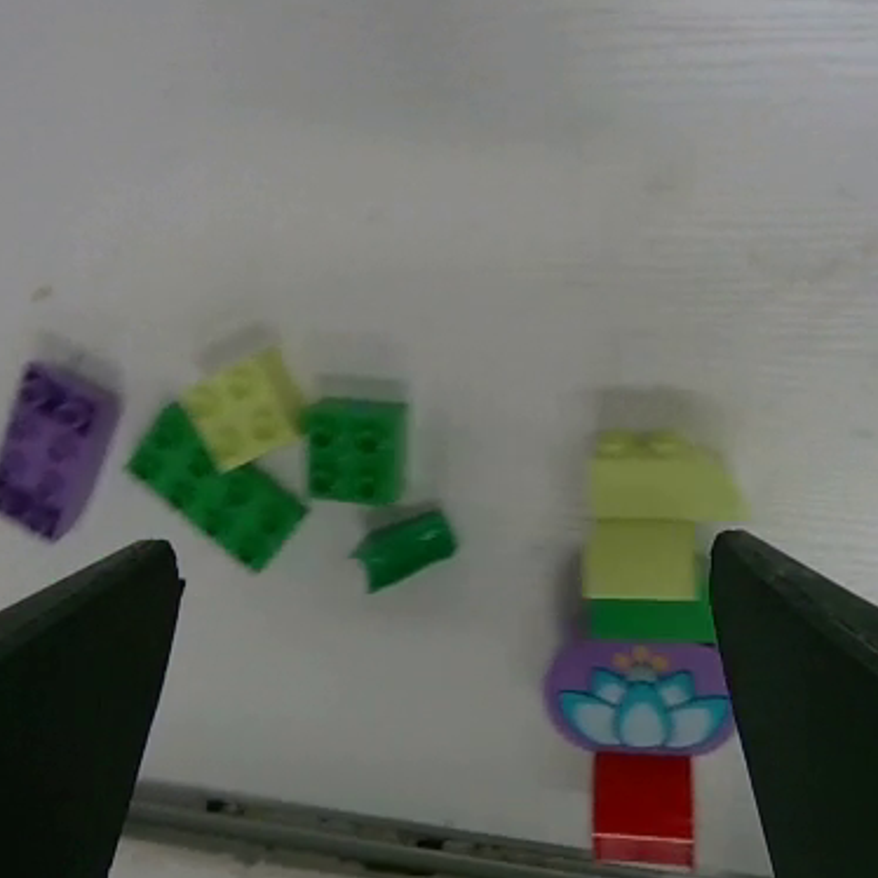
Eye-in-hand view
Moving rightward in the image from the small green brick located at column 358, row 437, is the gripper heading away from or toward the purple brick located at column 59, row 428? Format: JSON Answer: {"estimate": "away from"}
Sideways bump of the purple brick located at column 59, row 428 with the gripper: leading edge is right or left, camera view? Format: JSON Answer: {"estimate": "left"}
